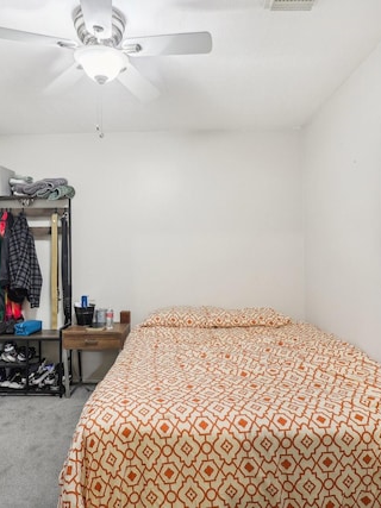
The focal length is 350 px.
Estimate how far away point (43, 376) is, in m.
3.118
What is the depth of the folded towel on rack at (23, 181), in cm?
326.6
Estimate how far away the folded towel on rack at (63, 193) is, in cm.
320.7
